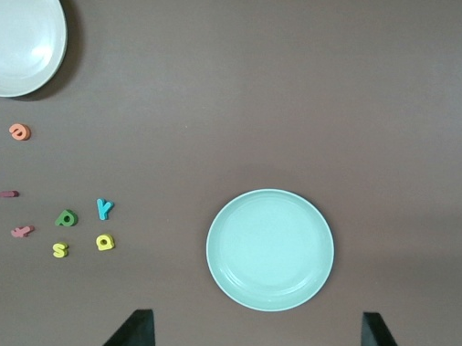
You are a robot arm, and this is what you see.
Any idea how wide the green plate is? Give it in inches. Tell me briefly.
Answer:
Roughly 7.8 in.
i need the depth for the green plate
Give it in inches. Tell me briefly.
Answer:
About 22.3 in.
